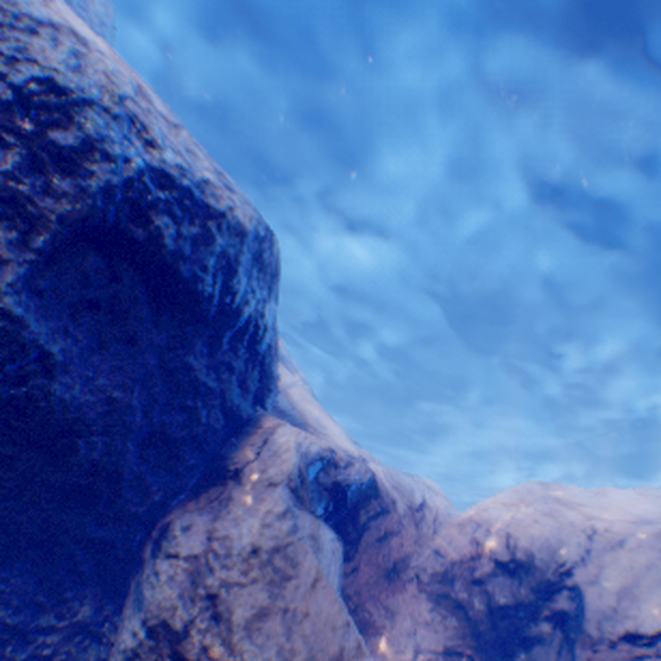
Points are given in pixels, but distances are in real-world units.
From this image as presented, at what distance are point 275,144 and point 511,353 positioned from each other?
7.78m

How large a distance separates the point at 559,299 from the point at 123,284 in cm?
1224

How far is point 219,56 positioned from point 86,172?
891cm

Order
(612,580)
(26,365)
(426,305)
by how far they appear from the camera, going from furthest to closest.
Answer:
(426,305) > (612,580) > (26,365)

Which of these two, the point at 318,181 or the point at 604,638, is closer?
the point at 604,638

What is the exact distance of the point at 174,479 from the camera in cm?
483

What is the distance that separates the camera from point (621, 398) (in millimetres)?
17479

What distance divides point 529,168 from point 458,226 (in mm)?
2137

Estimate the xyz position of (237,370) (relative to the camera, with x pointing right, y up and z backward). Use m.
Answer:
(-0.65, -0.32, -5.06)

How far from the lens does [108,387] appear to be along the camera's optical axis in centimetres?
429

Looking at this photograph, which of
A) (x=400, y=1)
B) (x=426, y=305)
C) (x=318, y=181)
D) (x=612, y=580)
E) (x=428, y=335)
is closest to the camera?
(x=612, y=580)

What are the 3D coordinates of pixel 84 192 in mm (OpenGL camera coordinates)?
(-1269, 692, -3941)

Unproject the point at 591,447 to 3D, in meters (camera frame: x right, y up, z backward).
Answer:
(8.25, -3.71, -20.59)

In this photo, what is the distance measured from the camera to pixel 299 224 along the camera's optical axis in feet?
50.2

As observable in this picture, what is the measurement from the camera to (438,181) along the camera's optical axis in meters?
12.9

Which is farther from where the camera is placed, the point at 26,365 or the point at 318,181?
the point at 318,181

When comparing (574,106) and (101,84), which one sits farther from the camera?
(574,106)

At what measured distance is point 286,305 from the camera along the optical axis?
18516 millimetres

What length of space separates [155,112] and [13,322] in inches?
59.4

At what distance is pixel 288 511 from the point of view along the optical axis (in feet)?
14.3

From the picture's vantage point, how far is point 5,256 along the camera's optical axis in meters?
3.79

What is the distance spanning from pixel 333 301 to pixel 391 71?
7208mm

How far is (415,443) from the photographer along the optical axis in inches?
963
